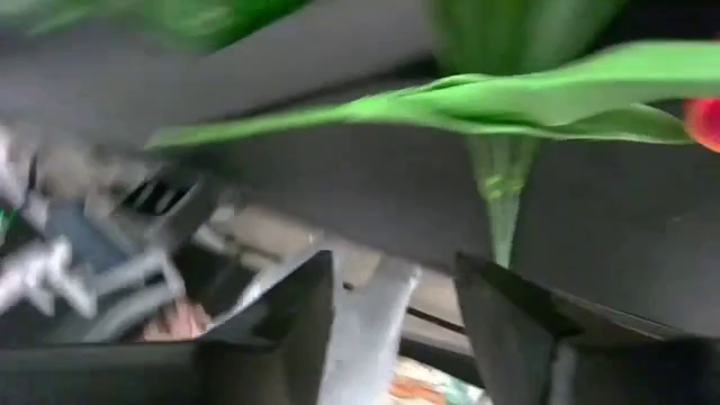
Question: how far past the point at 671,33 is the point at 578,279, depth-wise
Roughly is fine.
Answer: That's about 7cm.

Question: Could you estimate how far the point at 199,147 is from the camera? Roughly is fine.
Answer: Looks like 23cm.

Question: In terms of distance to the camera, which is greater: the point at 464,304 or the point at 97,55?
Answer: That's the point at 97,55.

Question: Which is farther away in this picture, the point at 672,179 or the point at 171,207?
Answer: The point at 171,207.

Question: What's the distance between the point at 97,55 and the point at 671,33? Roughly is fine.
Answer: Around 27cm.

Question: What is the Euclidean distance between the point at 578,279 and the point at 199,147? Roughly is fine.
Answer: Looks like 22cm.

